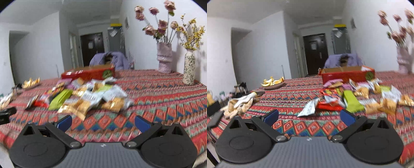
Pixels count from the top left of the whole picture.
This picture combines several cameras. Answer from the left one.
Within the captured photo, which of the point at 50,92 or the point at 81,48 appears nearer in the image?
the point at 50,92

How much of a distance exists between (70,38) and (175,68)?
155.93 inches

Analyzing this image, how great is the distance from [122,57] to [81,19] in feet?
11.578

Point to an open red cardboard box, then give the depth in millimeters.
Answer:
(89,74), 539 millimeters

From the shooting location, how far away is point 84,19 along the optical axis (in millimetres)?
3292

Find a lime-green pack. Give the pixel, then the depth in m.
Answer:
[60, 99], 0.313 m

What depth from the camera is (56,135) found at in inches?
2.47

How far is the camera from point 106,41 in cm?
433.1

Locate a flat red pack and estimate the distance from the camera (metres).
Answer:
(40,103), 0.301 metres

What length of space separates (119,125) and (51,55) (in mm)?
3237

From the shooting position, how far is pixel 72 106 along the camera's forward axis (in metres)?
0.256

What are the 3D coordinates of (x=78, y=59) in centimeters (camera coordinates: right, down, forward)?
(-123.5, -160.1, 427.7)

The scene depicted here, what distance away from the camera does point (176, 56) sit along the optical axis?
56.6 cm

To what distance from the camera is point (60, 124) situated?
9.3cm

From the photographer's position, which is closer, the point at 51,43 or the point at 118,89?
the point at 118,89

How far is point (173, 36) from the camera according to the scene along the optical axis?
49.4 cm

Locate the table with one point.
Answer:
(161, 97)

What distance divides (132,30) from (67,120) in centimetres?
221.2

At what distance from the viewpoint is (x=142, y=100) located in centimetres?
28.1

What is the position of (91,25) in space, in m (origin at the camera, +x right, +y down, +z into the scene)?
(-0.609, -3.398, 3.950)

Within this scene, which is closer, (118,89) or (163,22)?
(118,89)
